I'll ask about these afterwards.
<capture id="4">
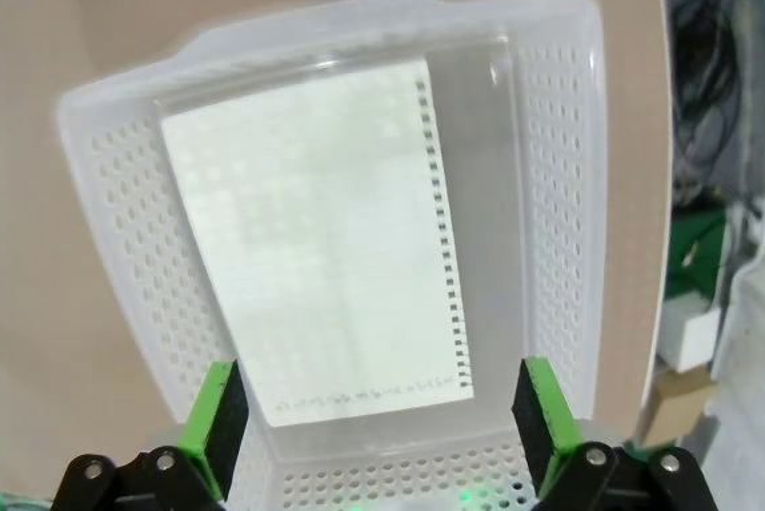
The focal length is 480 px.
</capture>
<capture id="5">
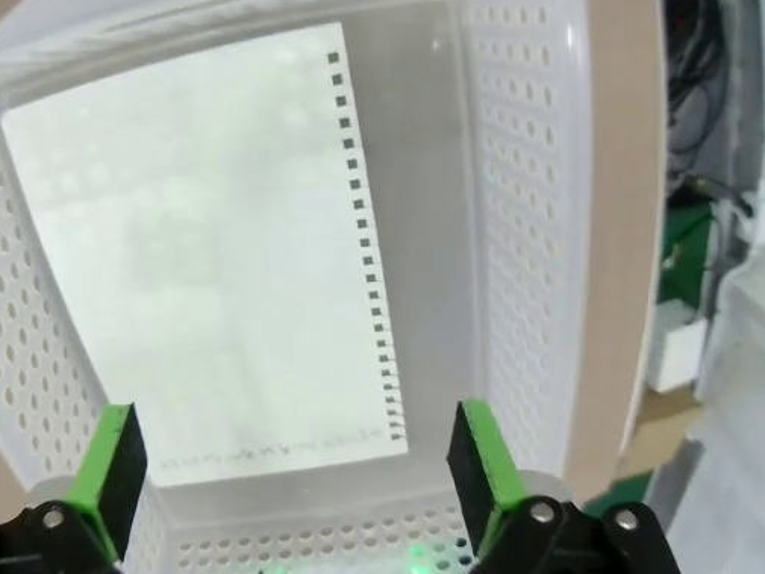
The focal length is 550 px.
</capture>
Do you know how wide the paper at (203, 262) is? Maybe 14.0 cm.
